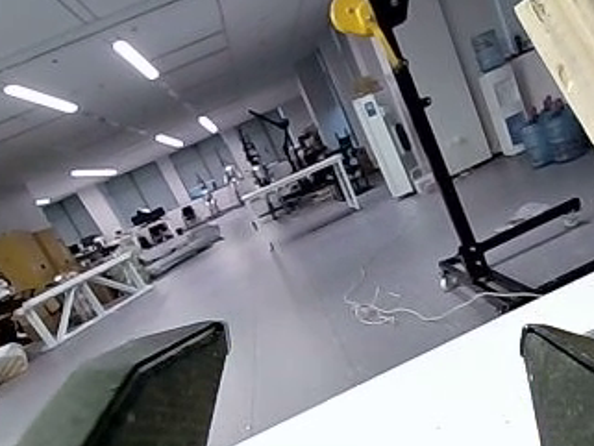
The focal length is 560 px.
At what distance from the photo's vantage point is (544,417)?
0.280ft

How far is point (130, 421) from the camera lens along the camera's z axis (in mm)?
68

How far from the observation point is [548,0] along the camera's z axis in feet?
0.415

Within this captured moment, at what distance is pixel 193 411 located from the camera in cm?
8.5

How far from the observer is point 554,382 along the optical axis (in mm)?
80

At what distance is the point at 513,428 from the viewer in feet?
1.135

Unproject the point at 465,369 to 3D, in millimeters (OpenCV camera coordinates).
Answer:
(141, 123, 449)

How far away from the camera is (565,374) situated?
0.246ft

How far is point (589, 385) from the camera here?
0.220 ft

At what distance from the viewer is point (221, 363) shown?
0.098m
